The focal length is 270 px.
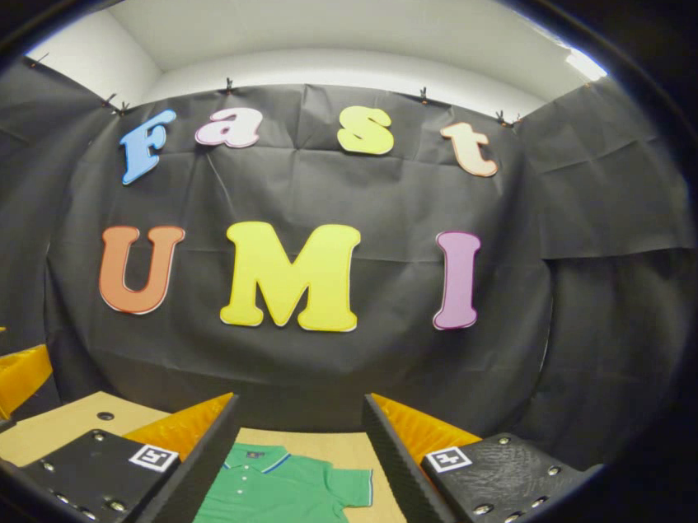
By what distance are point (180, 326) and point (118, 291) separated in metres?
0.250

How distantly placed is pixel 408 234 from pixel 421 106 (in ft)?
2.528

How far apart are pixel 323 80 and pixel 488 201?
93.0 cm

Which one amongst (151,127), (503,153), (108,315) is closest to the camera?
(108,315)

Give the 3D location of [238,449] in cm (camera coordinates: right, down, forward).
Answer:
(-21.8, 46.6, 40.4)

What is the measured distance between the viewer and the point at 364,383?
62.4cm

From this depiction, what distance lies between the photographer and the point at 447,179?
2.717 feet

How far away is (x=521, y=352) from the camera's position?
2.271 ft

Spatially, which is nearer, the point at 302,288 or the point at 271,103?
the point at 302,288

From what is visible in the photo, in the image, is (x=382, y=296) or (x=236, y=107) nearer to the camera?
(x=382, y=296)

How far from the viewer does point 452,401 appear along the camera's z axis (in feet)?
2.132

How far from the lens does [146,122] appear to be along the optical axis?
2.375ft

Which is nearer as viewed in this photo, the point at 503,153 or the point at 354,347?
the point at 354,347

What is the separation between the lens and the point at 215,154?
2.375 feet

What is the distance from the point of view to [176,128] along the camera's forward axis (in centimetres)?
73.3

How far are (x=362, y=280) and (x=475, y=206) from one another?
482 millimetres

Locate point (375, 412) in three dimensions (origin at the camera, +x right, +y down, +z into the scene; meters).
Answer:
(0.018, 0.088, 0.118)

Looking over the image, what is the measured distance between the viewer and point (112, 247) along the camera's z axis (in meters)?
0.580

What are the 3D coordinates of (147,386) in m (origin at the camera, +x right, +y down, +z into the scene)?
(-0.547, 0.398, 0.505)

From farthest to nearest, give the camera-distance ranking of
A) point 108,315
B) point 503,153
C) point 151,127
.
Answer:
1. point 503,153
2. point 151,127
3. point 108,315

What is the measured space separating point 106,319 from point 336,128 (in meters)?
1.046

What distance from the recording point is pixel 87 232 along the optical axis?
56.6cm

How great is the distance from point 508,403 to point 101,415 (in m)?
1.223
